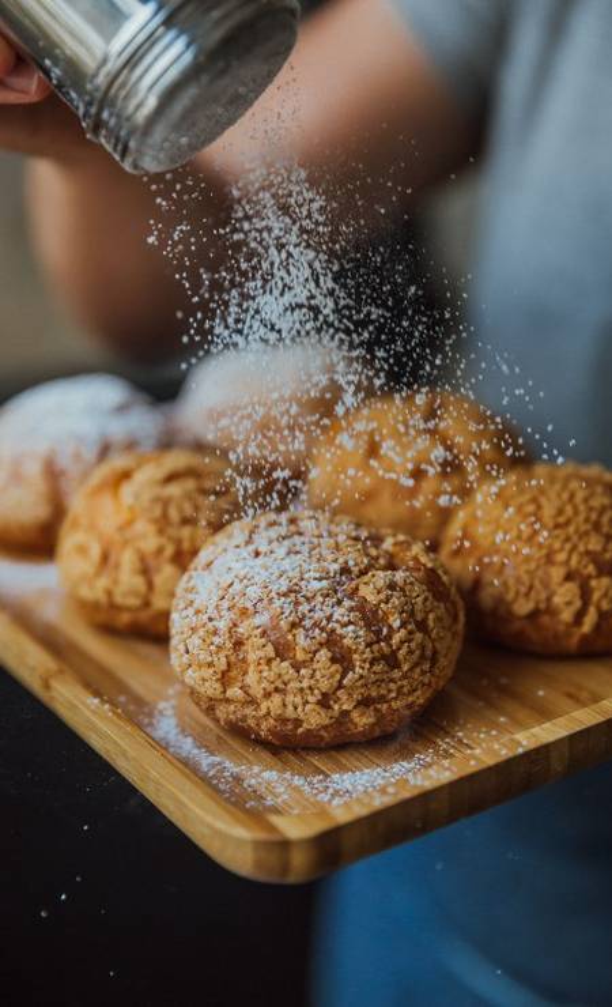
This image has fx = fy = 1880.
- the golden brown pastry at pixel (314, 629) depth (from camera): 469 mm
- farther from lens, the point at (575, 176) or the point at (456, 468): the point at (575, 176)
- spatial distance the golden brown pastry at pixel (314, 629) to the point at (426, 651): 30 mm
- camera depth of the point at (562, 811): 501 mm
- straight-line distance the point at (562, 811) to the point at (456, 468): 101 mm
